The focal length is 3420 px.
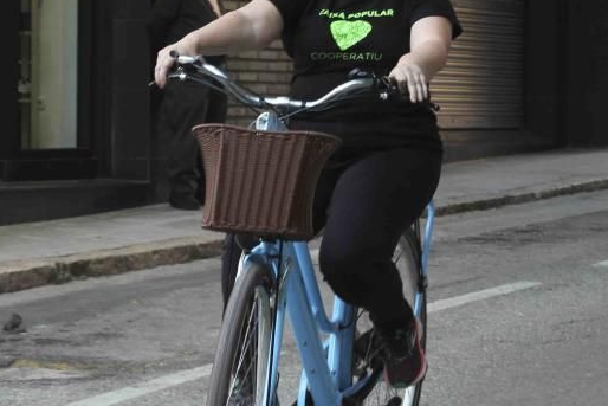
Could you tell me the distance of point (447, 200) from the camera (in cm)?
2716

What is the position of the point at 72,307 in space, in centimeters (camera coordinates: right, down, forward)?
(-119, 54, 1766)

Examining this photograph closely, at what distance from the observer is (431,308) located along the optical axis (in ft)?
54.7

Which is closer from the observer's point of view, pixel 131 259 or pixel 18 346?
pixel 18 346

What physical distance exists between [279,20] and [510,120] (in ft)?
97.3

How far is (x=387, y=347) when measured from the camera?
373 inches

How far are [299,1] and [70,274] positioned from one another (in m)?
10.3

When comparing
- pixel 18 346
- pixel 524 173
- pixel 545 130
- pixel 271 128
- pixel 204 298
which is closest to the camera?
pixel 271 128

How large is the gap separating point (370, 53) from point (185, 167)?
1577cm

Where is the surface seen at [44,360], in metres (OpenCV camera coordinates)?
(-1.10, 0.67, 14.52)

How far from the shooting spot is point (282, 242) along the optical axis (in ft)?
27.2

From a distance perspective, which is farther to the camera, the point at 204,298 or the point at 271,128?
the point at 204,298

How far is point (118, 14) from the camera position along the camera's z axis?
25.5 metres

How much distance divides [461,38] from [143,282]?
687 inches

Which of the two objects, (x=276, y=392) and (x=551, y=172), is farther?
(x=551, y=172)

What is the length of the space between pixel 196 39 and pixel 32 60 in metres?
16.5

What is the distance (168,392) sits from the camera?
12913 millimetres

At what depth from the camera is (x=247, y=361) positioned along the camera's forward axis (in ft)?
26.4

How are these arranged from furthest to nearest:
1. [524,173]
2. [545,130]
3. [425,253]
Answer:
[545,130]
[524,173]
[425,253]

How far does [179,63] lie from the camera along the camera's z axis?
8458 mm

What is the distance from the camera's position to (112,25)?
1005 inches

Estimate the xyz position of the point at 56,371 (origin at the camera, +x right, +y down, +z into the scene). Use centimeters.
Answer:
(-102, 69, 1402)

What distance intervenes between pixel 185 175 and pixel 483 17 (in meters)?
13.3
